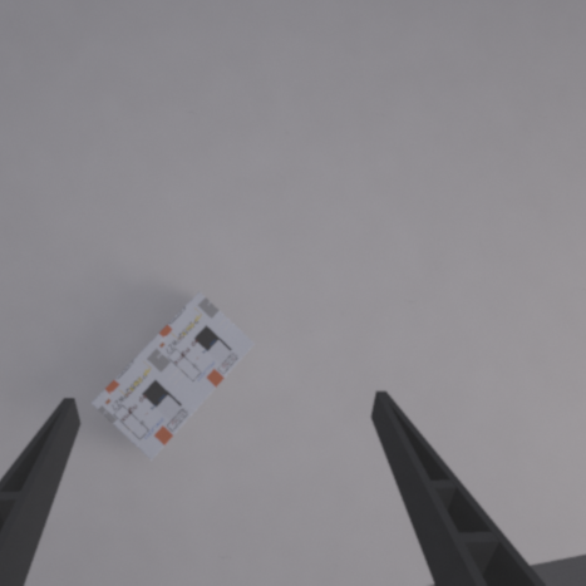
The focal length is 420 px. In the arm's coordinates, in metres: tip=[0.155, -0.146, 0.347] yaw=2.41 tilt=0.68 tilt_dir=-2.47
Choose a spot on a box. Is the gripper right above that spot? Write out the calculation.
Box: pixel (173, 375)
Spot straight below the gripper: (184, 373)
Error right in the picture ≈ -0.010 m
Error up in the picture ≈ -0.002 m
Picture right, in the arm's axes = (cos(yaw), sin(yaw)) = (cos(2.41), sin(2.41)) = (-0.744, 0.668)
Picture up, in the arm's axes = (-sin(yaw), cos(yaw)) = (-0.668, -0.744)
Move = error right × picture right + error up × picture up = -0.010 × (-0.744, 0.668) + (-0.002) × (-0.668, -0.744) = (0.009, -0.005) m
New position = tip + move = (0.155, -0.146) + (0.009, -0.005) = (0.164, -0.151) m
Length of the move = √(0.009² + (-0.005)²) = 0.010 m
Lined up (within 0.02 m)? 0.010 < 0.02, so yes
